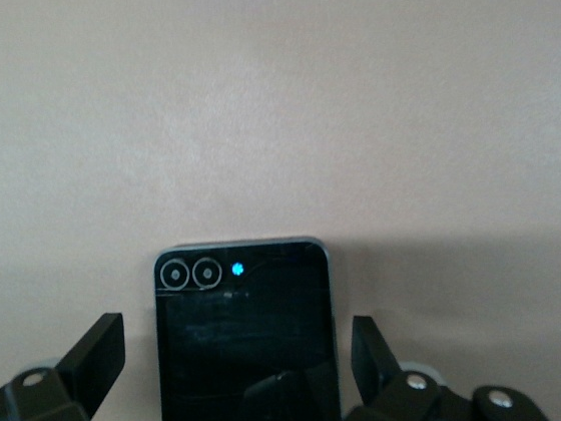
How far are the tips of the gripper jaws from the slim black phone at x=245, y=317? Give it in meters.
0.006m
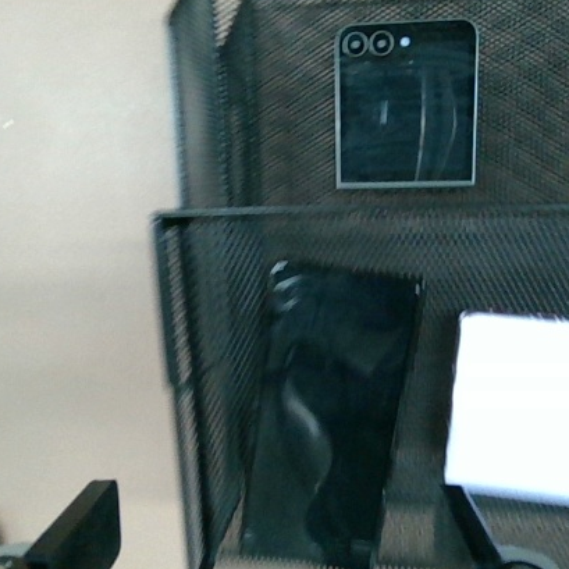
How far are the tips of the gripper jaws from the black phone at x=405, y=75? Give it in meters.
0.214m
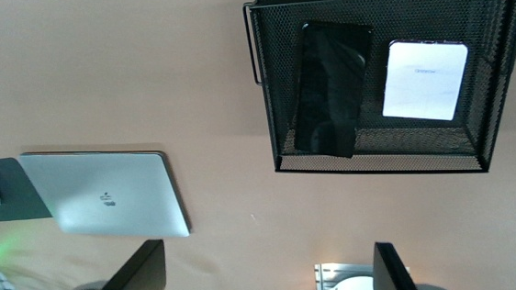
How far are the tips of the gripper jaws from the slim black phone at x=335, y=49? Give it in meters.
0.247m
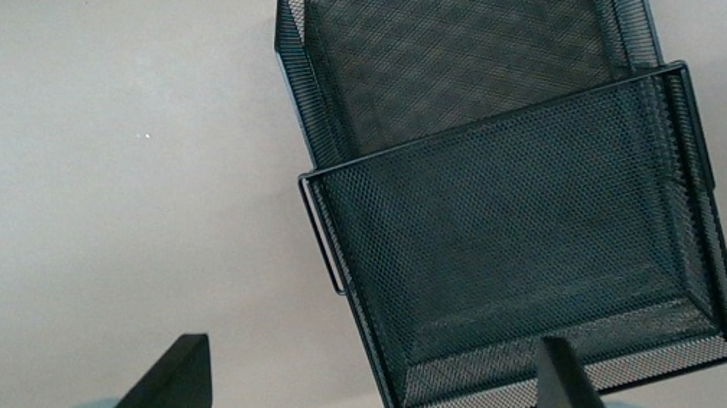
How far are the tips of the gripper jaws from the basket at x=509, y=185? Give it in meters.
0.358m
